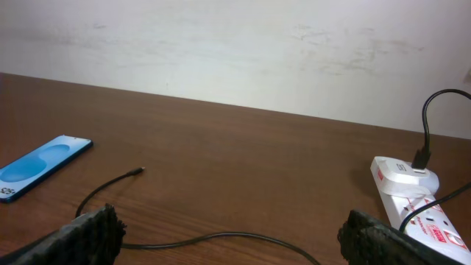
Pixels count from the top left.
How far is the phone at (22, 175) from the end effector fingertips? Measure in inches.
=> 15.9 in
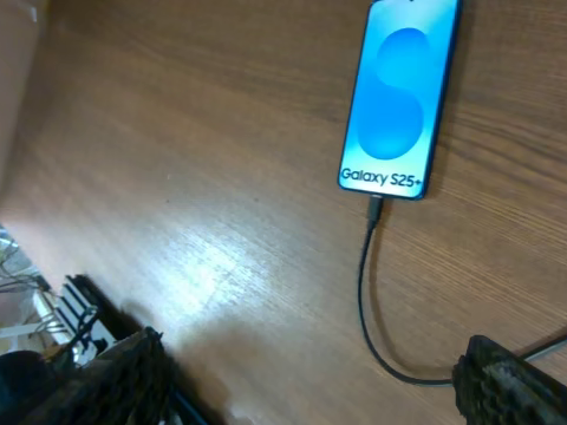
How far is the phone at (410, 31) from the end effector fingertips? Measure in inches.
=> 10.9 in
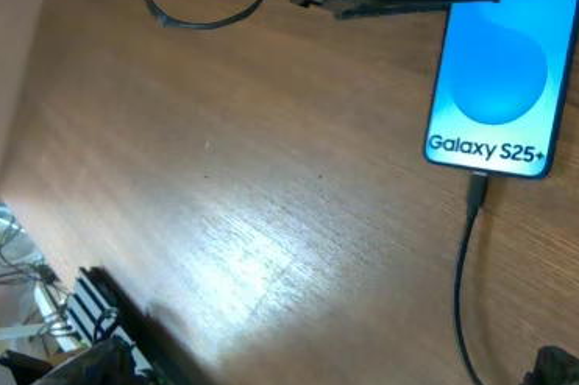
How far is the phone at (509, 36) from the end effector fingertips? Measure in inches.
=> 10.0 in
